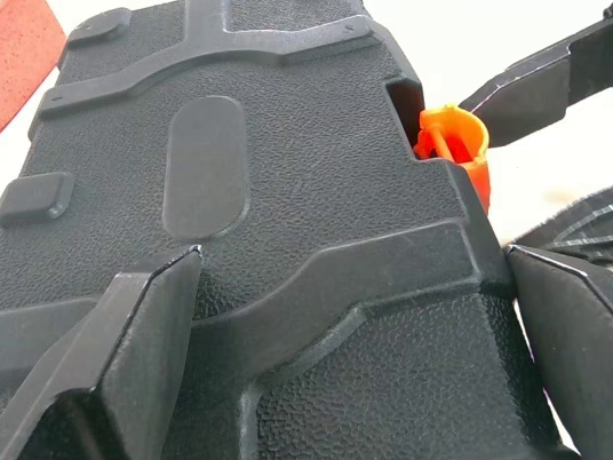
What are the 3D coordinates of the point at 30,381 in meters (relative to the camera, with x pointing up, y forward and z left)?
(-0.021, 0.063, 0.039)

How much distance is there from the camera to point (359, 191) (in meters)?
0.11

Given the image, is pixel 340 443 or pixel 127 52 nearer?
pixel 340 443

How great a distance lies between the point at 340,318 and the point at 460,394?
2.7 cm

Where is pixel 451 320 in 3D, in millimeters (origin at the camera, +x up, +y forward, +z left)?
(-18, 89, -29)

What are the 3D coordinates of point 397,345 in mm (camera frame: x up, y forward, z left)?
(-23, 88, -18)

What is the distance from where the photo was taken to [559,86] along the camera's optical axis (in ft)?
0.44

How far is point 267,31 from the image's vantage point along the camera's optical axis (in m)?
0.15

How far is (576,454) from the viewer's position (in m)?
0.07

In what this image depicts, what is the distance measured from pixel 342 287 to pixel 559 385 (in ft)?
0.14

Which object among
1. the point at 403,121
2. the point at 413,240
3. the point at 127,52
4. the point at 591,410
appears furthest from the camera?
the point at 127,52

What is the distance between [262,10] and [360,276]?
0.12 m

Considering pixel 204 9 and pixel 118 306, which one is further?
pixel 204 9

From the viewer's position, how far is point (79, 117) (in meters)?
0.15

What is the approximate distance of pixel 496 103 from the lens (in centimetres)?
12.4

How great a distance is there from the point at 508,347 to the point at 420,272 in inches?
0.87

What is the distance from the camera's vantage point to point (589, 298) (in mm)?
70

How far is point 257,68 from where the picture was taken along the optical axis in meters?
0.15

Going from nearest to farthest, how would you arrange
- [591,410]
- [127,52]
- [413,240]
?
[591,410] < [413,240] < [127,52]

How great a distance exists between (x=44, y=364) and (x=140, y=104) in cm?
10.2

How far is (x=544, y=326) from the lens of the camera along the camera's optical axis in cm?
8.0

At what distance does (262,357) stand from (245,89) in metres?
0.09

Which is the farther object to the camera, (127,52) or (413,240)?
(127,52)
